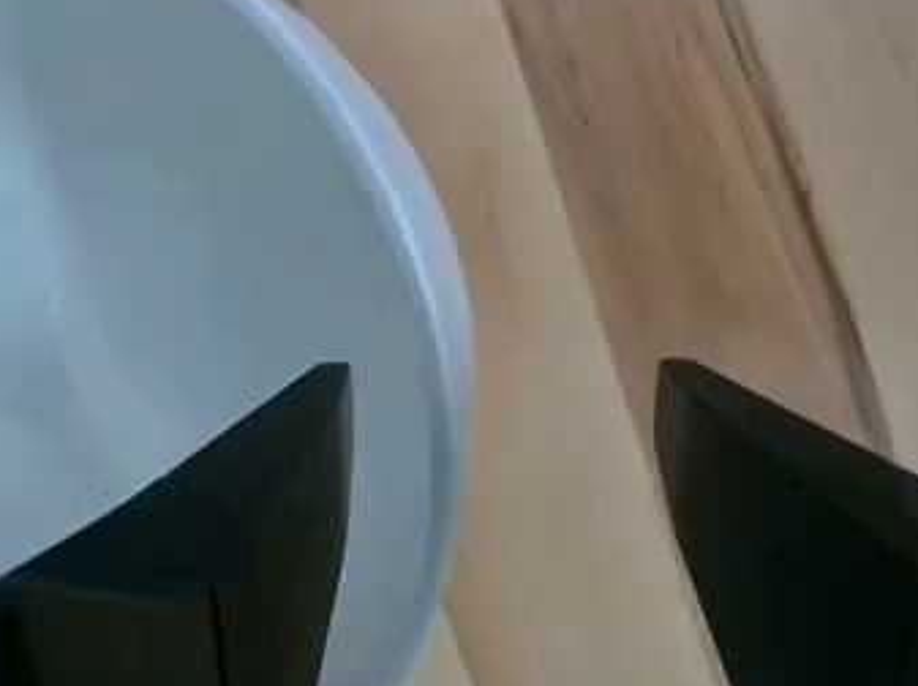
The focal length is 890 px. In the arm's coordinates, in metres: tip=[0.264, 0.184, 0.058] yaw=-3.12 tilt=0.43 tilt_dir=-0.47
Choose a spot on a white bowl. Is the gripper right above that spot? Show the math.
White bowl: at (28, 202)
Spot straight below the gripper: (611, 291)
Gap right in the picture ≈ -0.105 m
Gap up in the picture ≈ 0.016 m
Picture right, in the arm's axes = (cos(yaw), sin(yaw)) = (cos(-3.12), sin(-3.12)) = (-1.000, -0.022)
Picture up, in the arm's axes = (-sin(yaw), cos(yaw)) = (0.022, -1.000)
Move = gap right · picture right + gap up · picture up = -0.105 · (-1.000, -0.022) + 0.016 · (0.022, -1.000) = (0.105, -0.014) m
Goal = tip + move = (0.264, 0.184) + (0.105, -0.014) = (0.369, 0.170) m
Length of the move = √(0.105² + (-0.014)²) = 0.106 m
Lined up (within 0.02 m)? 0.106 ≥ 0.02, so no
